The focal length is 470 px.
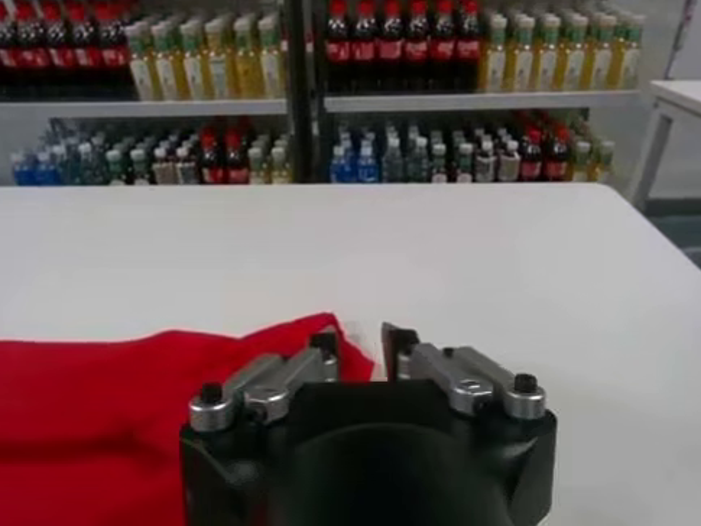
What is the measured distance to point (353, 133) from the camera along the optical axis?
1540 millimetres

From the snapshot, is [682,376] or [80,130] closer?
[682,376]

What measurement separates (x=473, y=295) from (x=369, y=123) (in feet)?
4.043

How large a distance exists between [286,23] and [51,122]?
98.2 cm

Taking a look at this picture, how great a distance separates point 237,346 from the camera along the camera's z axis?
36.2 centimetres

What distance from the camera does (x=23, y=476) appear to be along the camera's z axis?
0.928ft

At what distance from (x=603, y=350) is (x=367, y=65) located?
1131mm

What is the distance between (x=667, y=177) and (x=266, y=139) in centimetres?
176.0

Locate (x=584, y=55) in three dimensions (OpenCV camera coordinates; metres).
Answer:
(0.632, -0.559, 1.244)

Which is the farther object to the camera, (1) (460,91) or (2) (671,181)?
(2) (671,181)

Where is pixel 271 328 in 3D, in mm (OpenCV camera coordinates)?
(-62, 52, 376)

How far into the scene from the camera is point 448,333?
385mm

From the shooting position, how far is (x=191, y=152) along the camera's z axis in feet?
4.729

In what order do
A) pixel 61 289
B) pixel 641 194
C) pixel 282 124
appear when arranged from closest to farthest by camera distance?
pixel 61 289 → pixel 641 194 → pixel 282 124

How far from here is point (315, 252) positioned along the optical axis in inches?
19.30

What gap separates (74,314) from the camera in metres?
0.414

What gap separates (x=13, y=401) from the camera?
0.329m

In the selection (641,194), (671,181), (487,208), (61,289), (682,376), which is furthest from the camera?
(671,181)

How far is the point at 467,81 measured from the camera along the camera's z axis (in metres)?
1.322

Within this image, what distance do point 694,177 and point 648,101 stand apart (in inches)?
42.63

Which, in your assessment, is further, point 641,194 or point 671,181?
point 671,181

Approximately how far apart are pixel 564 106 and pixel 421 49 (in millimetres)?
426

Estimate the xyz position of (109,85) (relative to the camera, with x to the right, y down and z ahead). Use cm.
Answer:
(-67.7, -49.7, 135.1)
